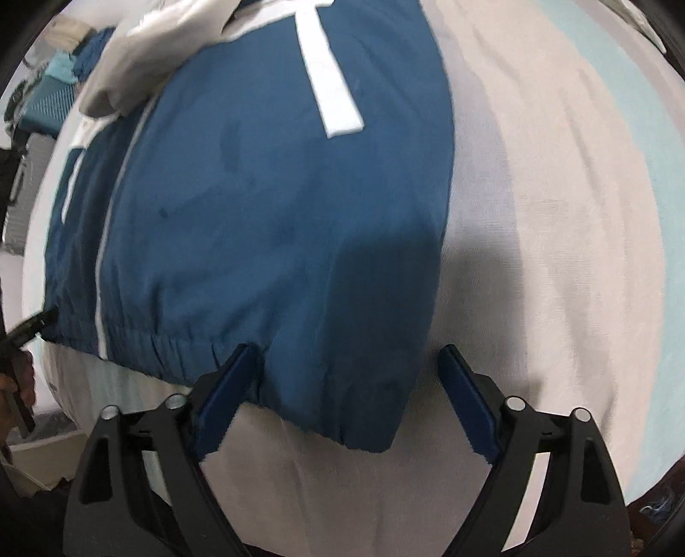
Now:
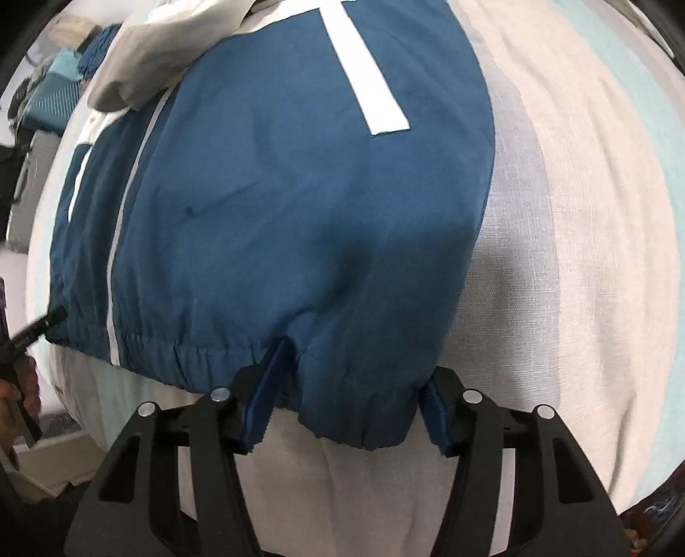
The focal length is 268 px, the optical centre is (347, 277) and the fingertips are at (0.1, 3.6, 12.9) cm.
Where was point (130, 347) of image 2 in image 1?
[115, 339]
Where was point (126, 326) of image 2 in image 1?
[112, 319]
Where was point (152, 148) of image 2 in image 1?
[137, 152]
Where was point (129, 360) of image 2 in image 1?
[115, 352]
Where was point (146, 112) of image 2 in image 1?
[133, 118]
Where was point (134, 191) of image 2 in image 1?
[119, 194]
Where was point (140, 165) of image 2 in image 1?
[126, 169]
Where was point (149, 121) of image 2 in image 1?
[135, 127]
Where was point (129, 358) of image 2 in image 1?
[115, 351]
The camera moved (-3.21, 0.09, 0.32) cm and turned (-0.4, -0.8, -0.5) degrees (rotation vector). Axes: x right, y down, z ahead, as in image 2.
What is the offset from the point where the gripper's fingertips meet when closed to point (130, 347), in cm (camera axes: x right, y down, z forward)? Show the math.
In image 1: (115, 339)
Lens distortion: too large to triangulate
Depth by eye: about 13.5 cm
Right of the camera: about -15.1 cm
Down from the camera: about 4.9 cm
Offset = (right, down, depth) - fingertips = (-15.1, 4.9, 13.5) - (0.1, 3.6, 12.9) = (-15.2, 1.3, 0.6) cm
Between the fingers? no
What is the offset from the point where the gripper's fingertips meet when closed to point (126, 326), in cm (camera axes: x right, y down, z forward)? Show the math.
In image 1: (112, 319)
Lens distortion: too large to triangulate
Depth by eye: about 13.4 cm
Right of the camera: about -15.1 cm
Down from the camera: about 3.4 cm
Offset = (right, down, depth) - fingertips = (-15.1, 3.4, 13.4) - (0.1, 3.6, 12.9) = (-15.2, -0.2, 0.5) cm
Between the fingers? no
